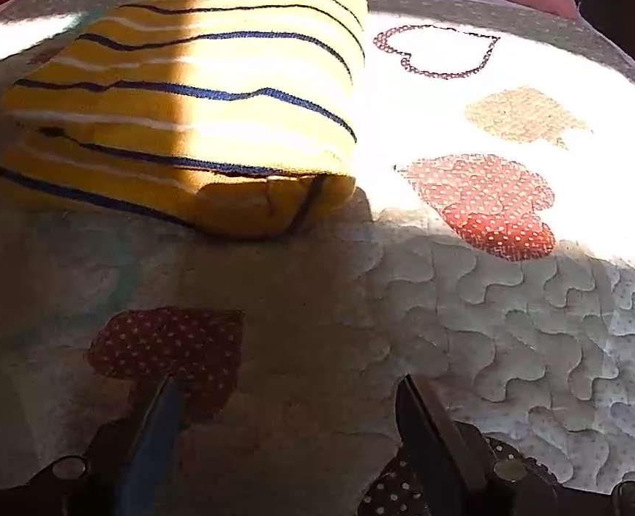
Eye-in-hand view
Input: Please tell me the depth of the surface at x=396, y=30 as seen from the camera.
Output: 39.9 cm or so.
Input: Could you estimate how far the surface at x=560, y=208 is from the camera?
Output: Approximately 23.7 cm.
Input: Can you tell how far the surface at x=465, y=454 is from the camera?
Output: Estimated at 8.1 cm.
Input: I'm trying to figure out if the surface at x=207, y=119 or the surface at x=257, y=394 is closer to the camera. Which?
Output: I'd say the surface at x=257, y=394.
